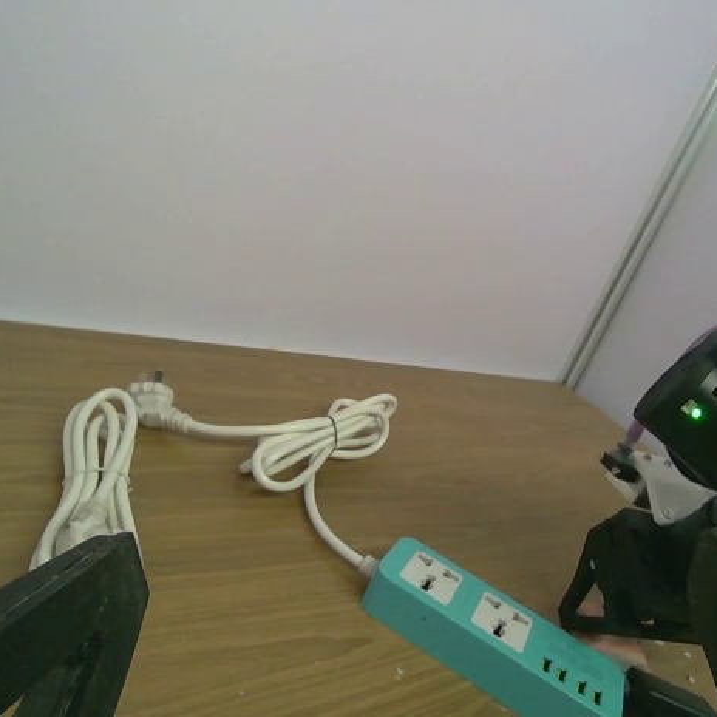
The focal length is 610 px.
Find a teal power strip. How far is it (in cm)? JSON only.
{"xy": [529, 663], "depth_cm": 33.9}
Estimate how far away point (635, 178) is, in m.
0.883
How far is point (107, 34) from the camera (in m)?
0.477
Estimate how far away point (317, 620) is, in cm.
35.1
